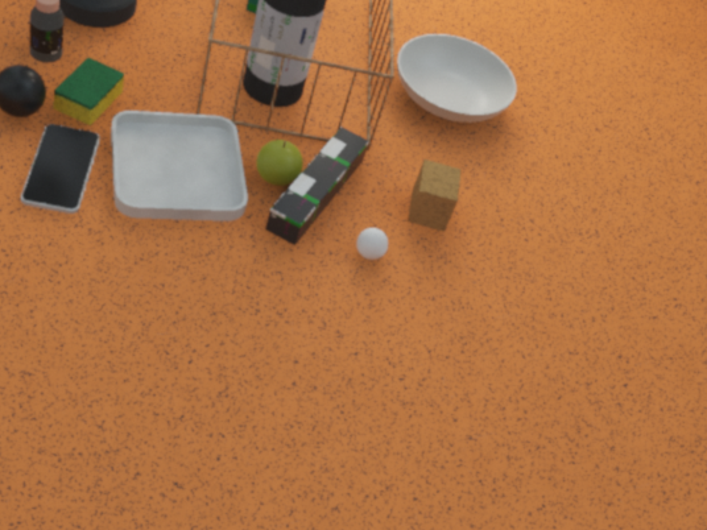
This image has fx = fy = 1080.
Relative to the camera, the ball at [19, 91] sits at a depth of 1.35 m.
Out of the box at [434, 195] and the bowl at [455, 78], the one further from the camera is the bowl.
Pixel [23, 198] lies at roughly 1.29 m from the camera.
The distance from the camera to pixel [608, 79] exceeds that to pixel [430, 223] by 0.34 m.
